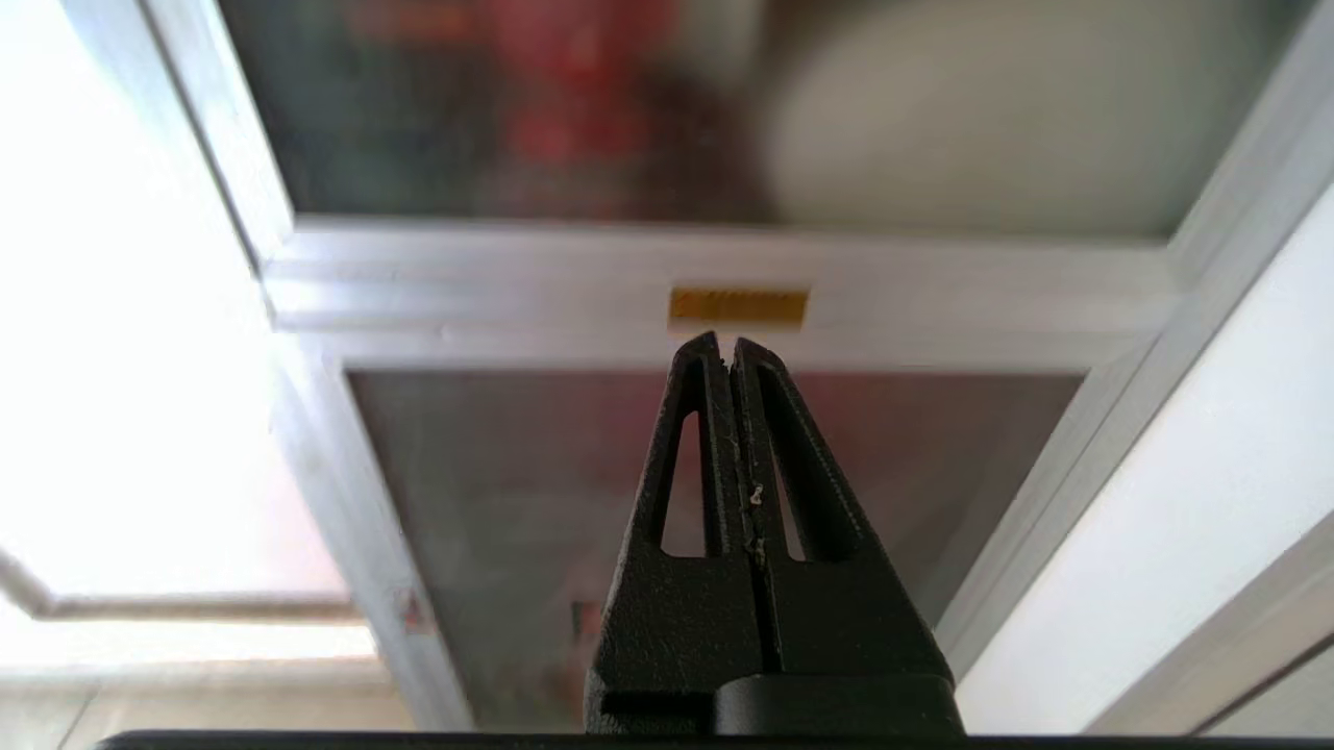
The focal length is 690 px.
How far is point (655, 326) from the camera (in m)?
0.47
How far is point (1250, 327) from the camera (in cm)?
46.1
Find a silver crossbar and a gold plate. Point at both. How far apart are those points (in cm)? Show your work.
Silver crossbar: pixel (521, 282), depth ≈ 44.6 cm
Gold plate: pixel (739, 306), depth ≈ 46.1 cm
Offset in the image plane ≈ 14.4 cm
Depth offset = 46.1 − 44.6 = 1.5 cm
Total distance = √(offset in the image plane² + depth offset²) = √(14.4² + 1.5²) = 14.5 cm
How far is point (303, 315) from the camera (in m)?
0.46
